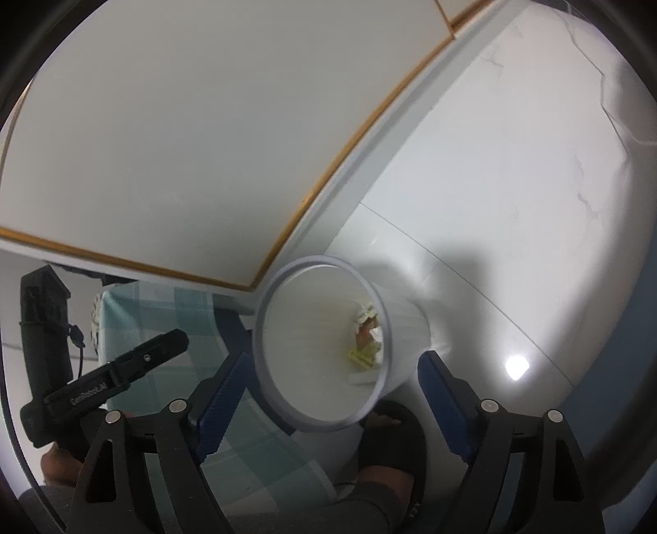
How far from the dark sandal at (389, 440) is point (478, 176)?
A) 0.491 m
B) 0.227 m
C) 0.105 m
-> A)
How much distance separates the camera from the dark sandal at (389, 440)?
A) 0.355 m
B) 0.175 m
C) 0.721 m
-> A)
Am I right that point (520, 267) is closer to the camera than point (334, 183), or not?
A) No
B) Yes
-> B)
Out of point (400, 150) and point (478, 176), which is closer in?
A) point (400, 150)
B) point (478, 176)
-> B)
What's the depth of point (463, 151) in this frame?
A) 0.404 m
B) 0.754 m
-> A)
